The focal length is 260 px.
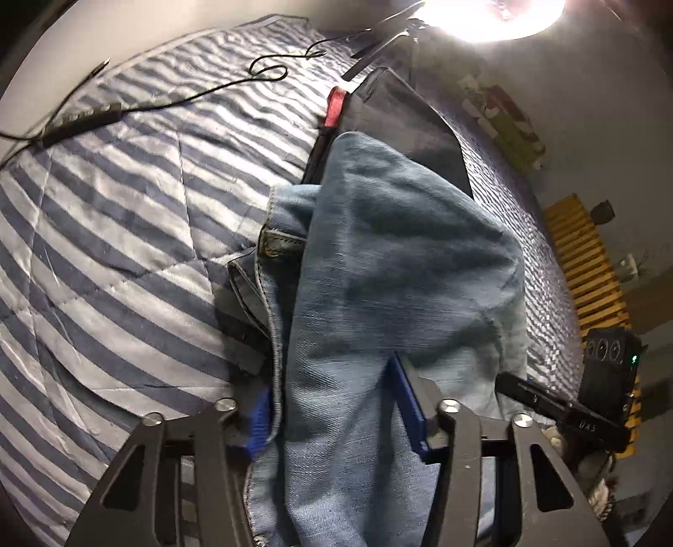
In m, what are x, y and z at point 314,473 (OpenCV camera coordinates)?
(-0.009, 0.077, 0.086)

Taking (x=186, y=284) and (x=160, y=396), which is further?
(x=186, y=284)

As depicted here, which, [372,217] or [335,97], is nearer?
[372,217]

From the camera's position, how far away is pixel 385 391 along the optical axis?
0.369 feet

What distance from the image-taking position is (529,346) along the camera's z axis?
0.308 metres

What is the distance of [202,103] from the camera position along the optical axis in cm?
15.6

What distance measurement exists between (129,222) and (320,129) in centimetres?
18.5

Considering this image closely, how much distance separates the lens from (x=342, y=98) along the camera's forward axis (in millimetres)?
210

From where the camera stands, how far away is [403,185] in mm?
125

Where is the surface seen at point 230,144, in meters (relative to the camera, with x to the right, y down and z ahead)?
(-0.078, -0.102, 0.157)

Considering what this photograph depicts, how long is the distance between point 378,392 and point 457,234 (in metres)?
0.098

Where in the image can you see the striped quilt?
[109, 235]

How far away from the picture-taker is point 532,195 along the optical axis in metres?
1.052

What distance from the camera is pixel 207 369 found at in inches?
4.17

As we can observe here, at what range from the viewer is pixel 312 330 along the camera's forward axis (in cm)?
10.1

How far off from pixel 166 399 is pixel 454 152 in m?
0.366

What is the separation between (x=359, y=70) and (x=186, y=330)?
43.6 centimetres

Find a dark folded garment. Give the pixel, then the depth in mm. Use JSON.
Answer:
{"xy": [404, 121], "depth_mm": 227}

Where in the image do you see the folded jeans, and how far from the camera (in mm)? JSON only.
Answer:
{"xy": [400, 260], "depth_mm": 123}

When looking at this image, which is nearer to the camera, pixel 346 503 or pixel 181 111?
pixel 346 503
